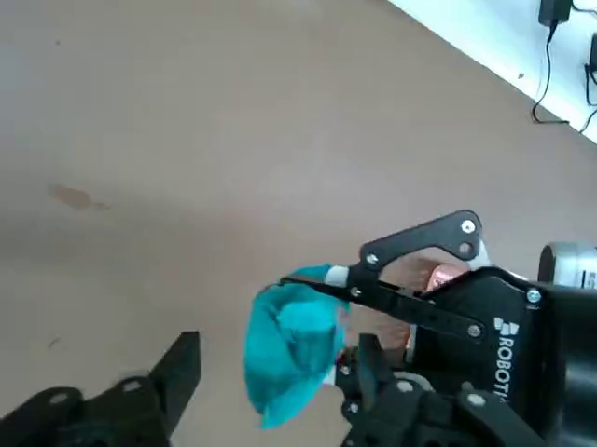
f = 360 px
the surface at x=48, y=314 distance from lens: 493 millimetres
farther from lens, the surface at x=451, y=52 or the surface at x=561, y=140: the surface at x=561, y=140
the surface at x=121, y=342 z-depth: 535 millimetres
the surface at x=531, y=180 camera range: 827 millimetres
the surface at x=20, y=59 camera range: 443 millimetres
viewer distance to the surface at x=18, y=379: 491 millimetres
